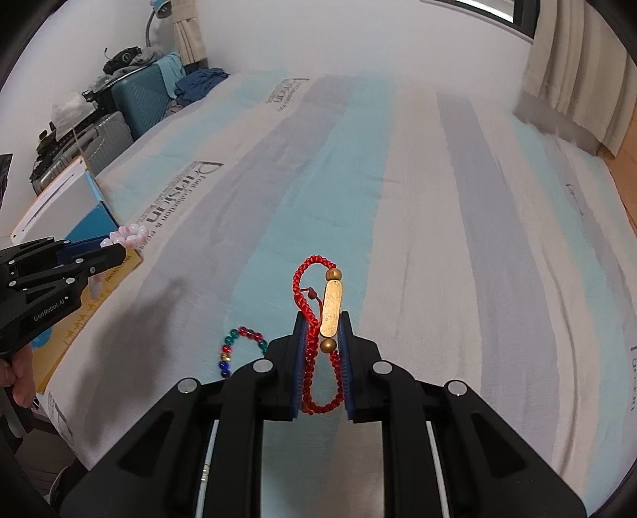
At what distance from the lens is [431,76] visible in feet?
2.324

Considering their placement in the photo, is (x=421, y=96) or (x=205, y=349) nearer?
(x=205, y=349)

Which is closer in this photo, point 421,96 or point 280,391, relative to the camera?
point 280,391

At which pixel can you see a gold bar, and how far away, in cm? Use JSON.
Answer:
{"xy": [332, 305], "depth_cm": 11.8}

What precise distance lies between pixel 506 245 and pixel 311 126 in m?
0.513

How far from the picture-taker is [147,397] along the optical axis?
0.186 meters

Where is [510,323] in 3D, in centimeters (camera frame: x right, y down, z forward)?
(23.7, 8.2, 24.0)

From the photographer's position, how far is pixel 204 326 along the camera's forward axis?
0.243m

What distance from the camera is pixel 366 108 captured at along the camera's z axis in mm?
620

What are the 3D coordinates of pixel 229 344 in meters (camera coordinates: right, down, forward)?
(-0.100, 0.089, 0.233)

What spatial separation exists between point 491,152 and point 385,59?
0.570m

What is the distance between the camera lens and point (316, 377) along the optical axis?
0.215m

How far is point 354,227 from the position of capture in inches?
13.41

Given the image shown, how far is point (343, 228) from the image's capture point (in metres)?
0.339

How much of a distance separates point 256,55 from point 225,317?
111.7 centimetres

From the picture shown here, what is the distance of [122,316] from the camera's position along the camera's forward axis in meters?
0.239

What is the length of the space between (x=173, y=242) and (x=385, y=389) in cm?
35.9
